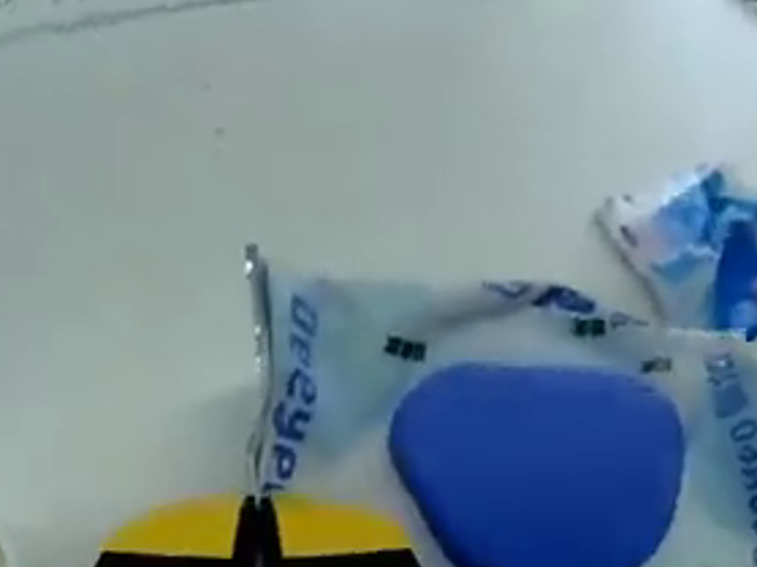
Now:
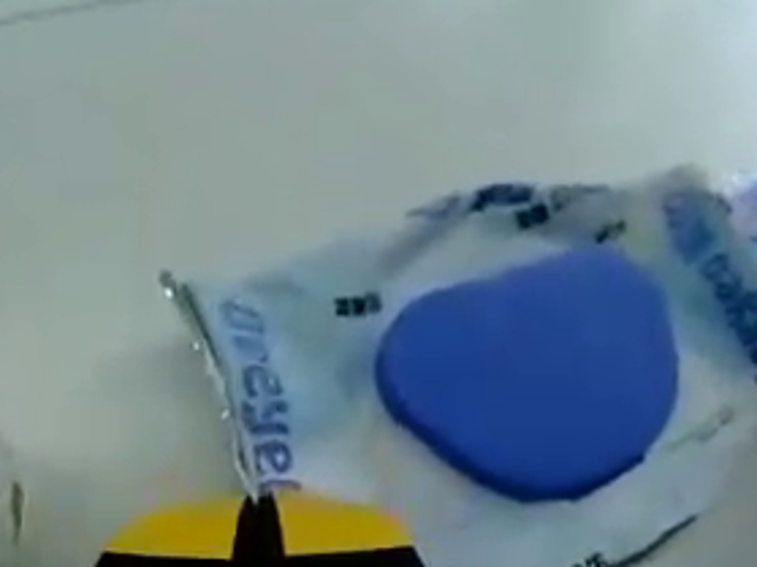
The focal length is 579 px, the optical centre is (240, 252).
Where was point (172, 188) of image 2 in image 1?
[121, 263]
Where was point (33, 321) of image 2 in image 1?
[11, 416]
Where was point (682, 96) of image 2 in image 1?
[605, 107]
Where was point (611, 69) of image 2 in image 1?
[537, 84]
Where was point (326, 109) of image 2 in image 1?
[262, 160]
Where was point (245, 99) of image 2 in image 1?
[181, 152]
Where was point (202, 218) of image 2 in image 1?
[154, 294]
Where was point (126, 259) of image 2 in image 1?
[87, 344]
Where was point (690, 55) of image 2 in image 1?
[614, 57]
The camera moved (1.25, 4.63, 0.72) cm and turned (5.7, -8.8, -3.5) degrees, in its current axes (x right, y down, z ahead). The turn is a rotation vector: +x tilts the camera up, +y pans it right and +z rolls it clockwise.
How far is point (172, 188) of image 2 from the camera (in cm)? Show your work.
Same point in image 1: (121, 263)
Lens distortion: small
Corrected for the turn = (121, 263) rotated by (-5.7, 8.8, 3.5) degrees = (209, 316)
Shift in y = 316 - 188 = 128 px
Pixels from centre = 316 - 252 = 64 px
Depth = (focal length · move down - pixels from centre · move ahead) / shift = (579 · 4.63 - 64 · 0.72) / 128 = (2680.77 - 46.08) / 128 = 2634.69 / 128 = 20.6 cm
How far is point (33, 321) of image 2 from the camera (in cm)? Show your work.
Same point in image 1: (11, 416)
Lens distortion: too large to triangulate
Depth by eye ≈ 17.1 cm
